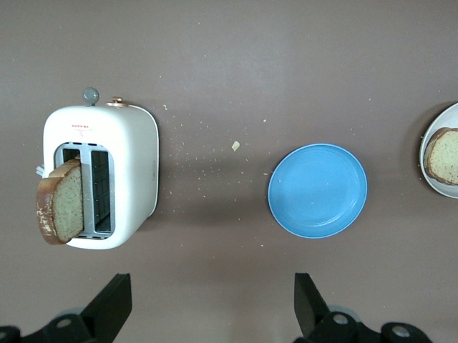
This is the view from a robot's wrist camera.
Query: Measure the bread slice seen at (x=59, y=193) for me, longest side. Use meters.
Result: 0.104m
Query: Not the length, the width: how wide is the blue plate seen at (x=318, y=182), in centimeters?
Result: 19.8cm
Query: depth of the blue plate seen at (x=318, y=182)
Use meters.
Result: 0.564m
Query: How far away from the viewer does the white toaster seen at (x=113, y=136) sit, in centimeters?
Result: 39.2cm
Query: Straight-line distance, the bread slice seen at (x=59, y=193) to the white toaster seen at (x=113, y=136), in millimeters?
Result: 103mm
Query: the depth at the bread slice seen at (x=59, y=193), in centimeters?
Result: 36.1cm
